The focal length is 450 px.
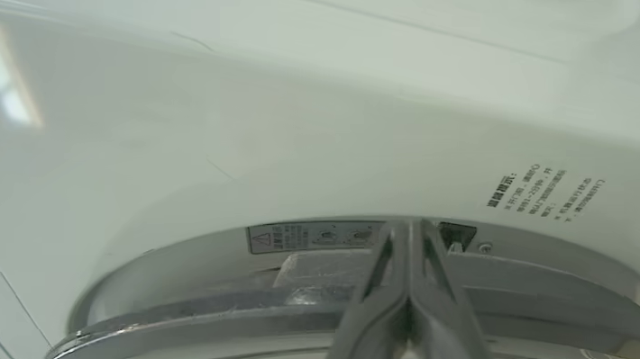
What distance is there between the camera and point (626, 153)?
4.87 inches

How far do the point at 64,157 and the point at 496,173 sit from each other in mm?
134

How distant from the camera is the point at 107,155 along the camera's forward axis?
0.144 metres

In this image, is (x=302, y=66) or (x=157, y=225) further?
(x=157, y=225)

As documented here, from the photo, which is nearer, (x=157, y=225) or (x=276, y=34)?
(x=276, y=34)

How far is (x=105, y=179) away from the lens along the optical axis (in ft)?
0.497

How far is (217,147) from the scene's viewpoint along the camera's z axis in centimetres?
13.8

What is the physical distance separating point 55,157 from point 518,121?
141 mm

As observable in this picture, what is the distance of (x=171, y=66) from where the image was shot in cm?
12.7

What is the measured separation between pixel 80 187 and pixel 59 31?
0.177 ft

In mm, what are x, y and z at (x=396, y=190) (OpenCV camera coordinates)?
(25, 4, 142)

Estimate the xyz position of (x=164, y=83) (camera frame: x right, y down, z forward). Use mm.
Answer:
(-42, -26, 130)

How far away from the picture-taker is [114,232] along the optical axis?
16.8 cm

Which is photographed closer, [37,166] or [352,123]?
[352,123]

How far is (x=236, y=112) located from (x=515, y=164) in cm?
8.5

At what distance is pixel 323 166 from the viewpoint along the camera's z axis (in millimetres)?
139

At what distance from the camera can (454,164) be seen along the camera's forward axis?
13.4 centimetres

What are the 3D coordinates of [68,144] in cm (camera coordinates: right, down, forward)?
(-7.4, -1.0, 14.5)

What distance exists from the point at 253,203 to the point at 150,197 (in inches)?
1.31

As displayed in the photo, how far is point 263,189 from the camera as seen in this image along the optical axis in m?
0.147
